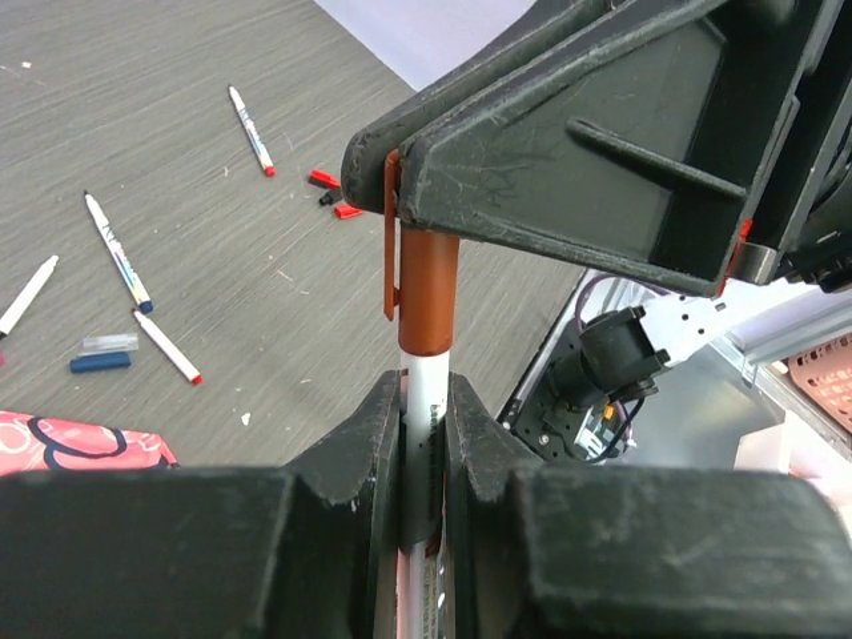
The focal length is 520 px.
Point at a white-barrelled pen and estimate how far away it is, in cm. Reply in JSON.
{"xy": [147, 322], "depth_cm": 44.7}
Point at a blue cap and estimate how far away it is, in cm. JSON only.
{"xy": [104, 360], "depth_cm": 41.8}
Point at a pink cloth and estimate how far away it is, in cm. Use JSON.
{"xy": [33, 442], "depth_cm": 35.6}
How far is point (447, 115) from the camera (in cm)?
9.4
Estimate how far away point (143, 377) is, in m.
0.432
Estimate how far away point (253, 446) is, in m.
0.446
